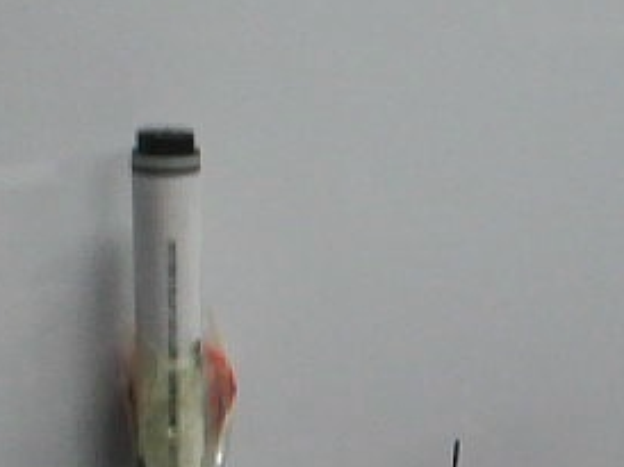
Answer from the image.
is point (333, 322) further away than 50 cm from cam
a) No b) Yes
a) No
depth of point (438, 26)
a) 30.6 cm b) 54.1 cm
a) 30.6 cm
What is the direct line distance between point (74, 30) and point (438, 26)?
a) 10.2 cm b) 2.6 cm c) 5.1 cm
a) 10.2 cm
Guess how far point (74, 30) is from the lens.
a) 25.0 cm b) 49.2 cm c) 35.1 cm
a) 25.0 cm
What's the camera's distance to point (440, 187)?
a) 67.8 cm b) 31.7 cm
b) 31.7 cm
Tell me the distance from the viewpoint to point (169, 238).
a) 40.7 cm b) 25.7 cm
b) 25.7 cm
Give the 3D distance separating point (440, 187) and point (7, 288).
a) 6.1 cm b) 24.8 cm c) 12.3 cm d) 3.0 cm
c) 12.3 cm
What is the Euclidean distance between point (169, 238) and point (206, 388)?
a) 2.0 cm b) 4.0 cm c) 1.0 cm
b) 4.0 cm
